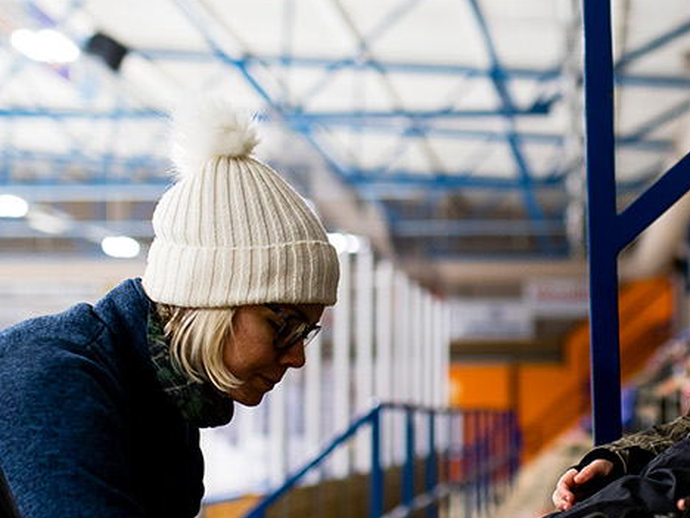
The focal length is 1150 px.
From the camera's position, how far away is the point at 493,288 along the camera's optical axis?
1986 cm

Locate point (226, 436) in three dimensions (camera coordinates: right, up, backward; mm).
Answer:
(-831, -1268, -8347)

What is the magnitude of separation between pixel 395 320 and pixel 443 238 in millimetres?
10231

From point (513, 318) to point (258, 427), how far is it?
10.8 metres

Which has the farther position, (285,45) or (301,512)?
(285,45)

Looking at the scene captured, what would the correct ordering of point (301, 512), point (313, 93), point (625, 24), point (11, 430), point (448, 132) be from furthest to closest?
point (448, 132) → point (313, 93) → point (625, 24) → point (301, 512) → point (11, 430)

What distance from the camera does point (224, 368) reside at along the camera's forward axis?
4.90 ft

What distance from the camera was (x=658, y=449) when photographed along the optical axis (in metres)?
1.50

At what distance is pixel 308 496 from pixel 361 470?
273 centimetres

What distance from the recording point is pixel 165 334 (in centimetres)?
151

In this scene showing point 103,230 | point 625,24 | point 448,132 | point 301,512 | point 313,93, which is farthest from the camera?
point 103,230

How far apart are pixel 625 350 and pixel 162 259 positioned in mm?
18547

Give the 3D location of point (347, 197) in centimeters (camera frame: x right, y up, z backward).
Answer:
(4, 64, -1219)

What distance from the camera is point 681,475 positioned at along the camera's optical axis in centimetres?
124

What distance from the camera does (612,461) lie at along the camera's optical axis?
1469 millimetres

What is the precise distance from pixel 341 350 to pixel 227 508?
1640 mm

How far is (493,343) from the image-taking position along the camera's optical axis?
66.7ft

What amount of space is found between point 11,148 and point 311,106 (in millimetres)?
3711

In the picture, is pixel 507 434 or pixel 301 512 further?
pixel 507 434

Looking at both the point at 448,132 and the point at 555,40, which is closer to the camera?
the point at 555,40

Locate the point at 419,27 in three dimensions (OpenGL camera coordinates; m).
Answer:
(0.66, 2.00, -10.13)

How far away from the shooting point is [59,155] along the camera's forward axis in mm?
14868

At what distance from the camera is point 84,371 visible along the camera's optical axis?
4.47 ft
